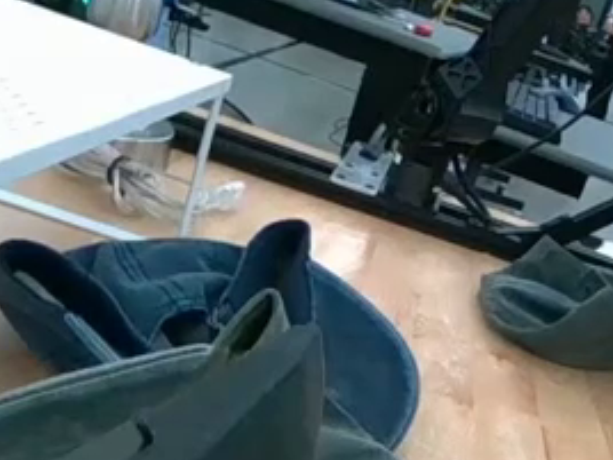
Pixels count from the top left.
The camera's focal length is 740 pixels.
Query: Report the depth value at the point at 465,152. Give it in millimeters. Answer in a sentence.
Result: Measured from the camera, the point at 465,152 is 776 millimeters away.
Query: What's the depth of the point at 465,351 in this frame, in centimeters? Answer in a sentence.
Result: The camera sees the point at 465,351 at a depth of 54.5 centimeters.
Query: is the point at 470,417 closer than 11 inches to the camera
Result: No.
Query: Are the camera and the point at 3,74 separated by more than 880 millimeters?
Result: No.
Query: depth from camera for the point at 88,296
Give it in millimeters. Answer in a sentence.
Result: Measured from the camera, the point at 88,296 is 385 millimeters away.
